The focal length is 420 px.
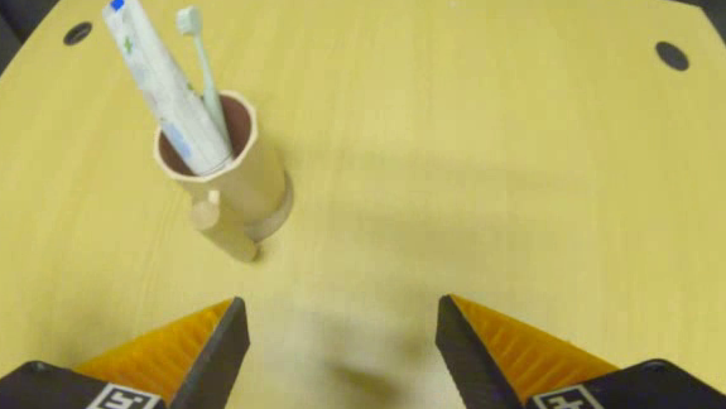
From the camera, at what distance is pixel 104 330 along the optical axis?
0.988ft

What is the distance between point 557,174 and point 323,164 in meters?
0.213

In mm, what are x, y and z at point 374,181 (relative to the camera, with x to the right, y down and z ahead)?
(10, -22, 346)

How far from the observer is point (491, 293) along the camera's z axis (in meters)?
0.308

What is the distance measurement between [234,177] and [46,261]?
277 millimetres

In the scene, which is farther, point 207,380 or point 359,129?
point 359,129

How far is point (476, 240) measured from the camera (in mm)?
324

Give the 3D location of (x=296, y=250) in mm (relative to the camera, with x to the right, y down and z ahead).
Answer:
(-54, 44, 327)

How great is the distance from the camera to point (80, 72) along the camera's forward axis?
40.6 centimetres

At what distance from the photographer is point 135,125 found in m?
0.374

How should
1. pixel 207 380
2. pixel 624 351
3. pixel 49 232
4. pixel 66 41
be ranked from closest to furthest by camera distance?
pixel 207 380
pixel 624 351
pixel 49 232
pixel 66 41

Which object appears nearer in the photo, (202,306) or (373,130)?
(202,306)

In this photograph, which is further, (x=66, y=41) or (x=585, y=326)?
(x=66, y=41)

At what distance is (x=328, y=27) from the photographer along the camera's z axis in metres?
0.411

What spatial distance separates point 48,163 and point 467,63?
490 millimetres

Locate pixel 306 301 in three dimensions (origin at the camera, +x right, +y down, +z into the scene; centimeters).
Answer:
(-4.4, 8.9, 31.2)

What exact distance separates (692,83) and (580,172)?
0.821ft

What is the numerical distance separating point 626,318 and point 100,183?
1.701ft

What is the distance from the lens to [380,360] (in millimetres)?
294

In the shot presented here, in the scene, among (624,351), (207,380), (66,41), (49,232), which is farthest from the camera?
(66,41)

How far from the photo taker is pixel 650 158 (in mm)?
336

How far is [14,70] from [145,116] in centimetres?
33.5

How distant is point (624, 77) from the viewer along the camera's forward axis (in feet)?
1.216
